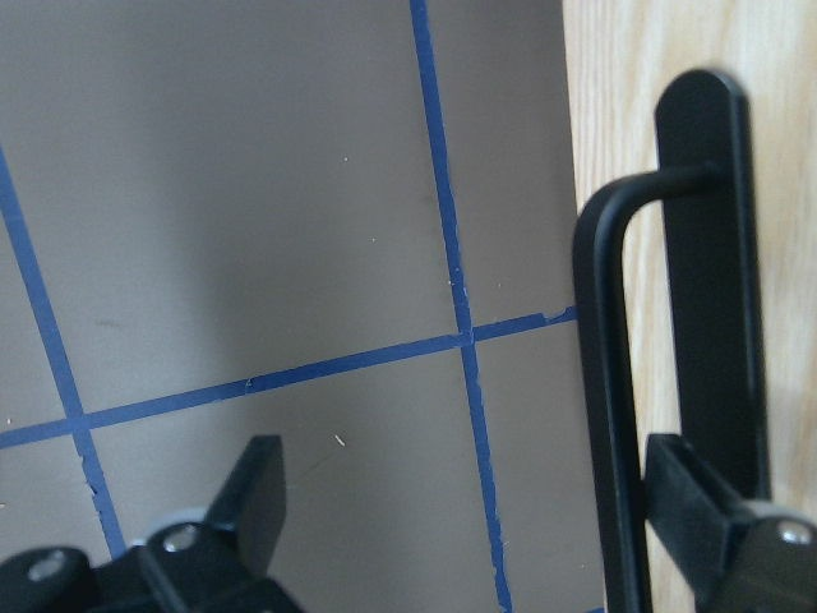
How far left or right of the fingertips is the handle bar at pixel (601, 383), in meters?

Maybe 0.03 m to the right.

